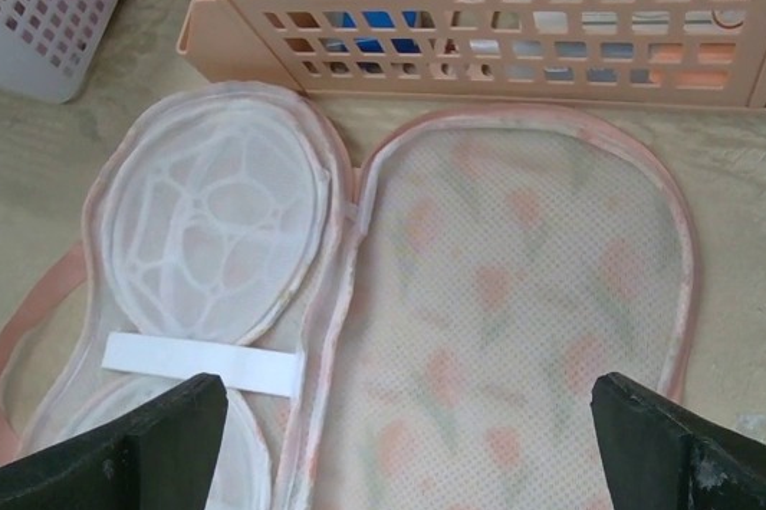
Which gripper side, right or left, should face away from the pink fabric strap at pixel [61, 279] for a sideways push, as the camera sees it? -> Right
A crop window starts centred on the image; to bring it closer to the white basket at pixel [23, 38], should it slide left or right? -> Left
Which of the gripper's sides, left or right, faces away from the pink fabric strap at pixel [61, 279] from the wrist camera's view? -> Right
